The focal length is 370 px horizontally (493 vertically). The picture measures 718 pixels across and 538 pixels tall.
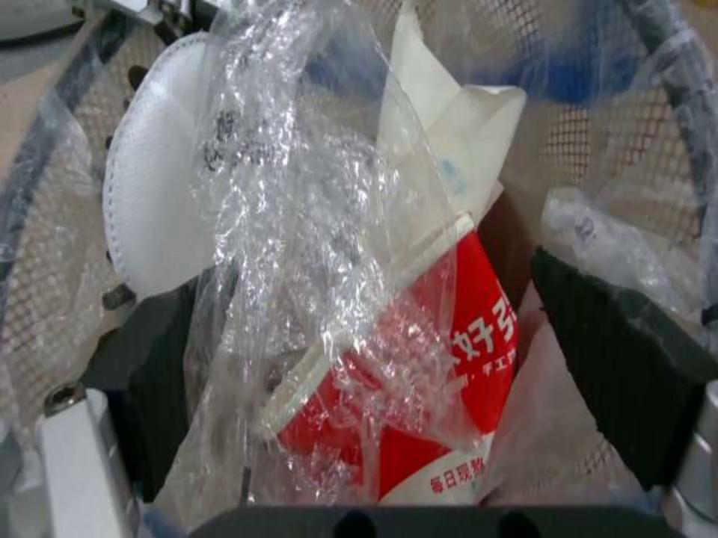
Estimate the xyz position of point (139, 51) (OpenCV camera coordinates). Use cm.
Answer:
(-9.5, -7.2, 15.6)

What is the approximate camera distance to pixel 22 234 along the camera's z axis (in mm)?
128

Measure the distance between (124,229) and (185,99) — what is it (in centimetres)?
4.6

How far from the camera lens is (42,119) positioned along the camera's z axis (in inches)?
5.43

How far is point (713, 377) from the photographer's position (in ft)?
0.236

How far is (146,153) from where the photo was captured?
13.9 cm

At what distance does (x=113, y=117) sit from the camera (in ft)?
0.498

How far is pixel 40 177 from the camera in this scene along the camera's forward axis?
13.4 centimetres

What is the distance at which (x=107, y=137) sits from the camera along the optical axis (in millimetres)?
150

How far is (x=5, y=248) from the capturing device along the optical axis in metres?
0.124

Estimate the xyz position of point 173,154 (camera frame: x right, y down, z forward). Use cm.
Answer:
(-7.5, -3.5, 14.5)

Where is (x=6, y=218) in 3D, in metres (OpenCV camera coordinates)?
(-0.123, -0.014, 0.125)

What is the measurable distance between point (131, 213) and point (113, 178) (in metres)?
0.011

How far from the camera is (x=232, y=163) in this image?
119 mm

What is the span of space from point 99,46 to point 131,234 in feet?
0.206
